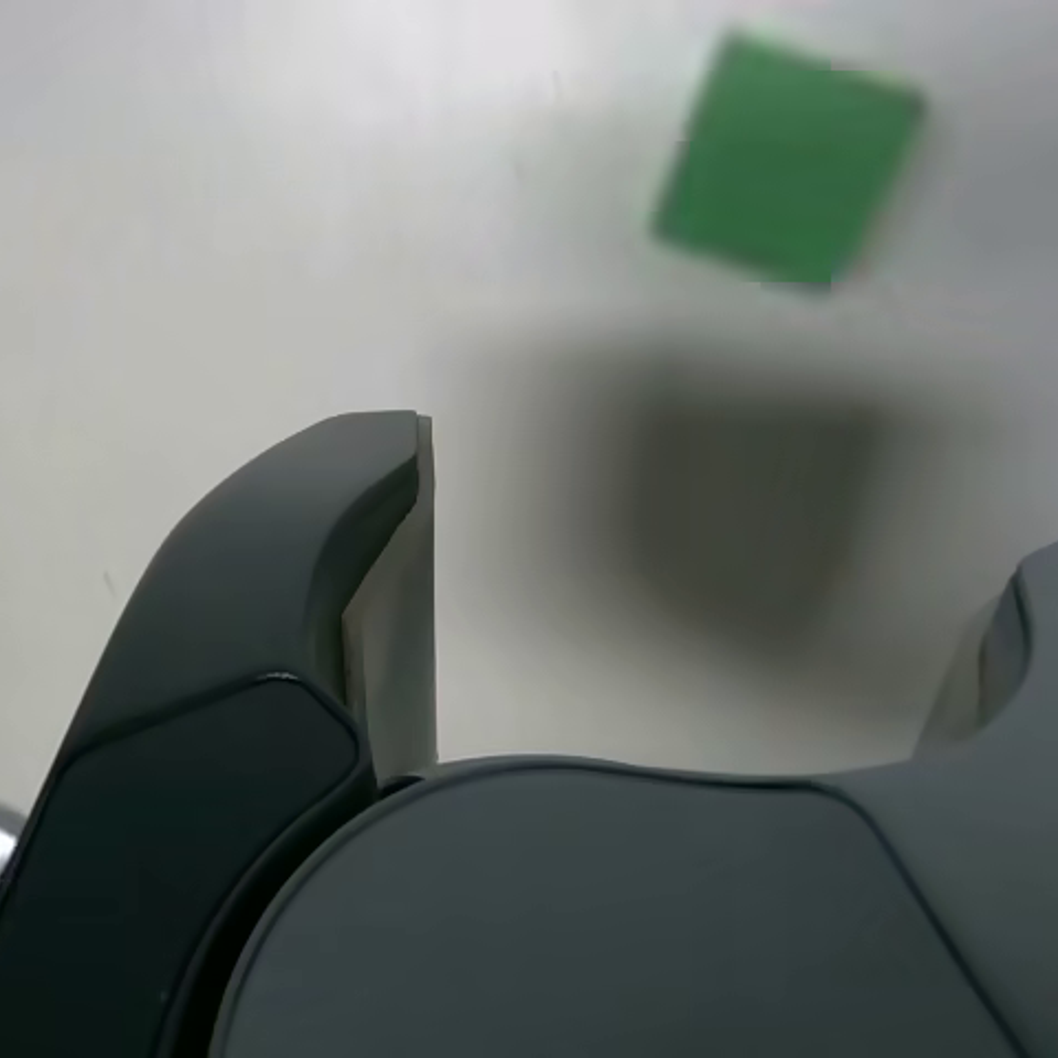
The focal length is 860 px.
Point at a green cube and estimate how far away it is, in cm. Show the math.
Pixel: (787, 159)
Endpoints: (685, 124), (885, 200)
Apparent size = sqrt((885 - 685)**2 + (200 - 124)**2) = 214 px
Real size ~ 5.0 cm
Depth = focal length * real size / apparent size = 860 * 5.0 / 214 = 20.1 cm
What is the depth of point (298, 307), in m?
0.245
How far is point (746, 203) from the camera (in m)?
0.206
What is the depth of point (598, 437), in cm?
24.3
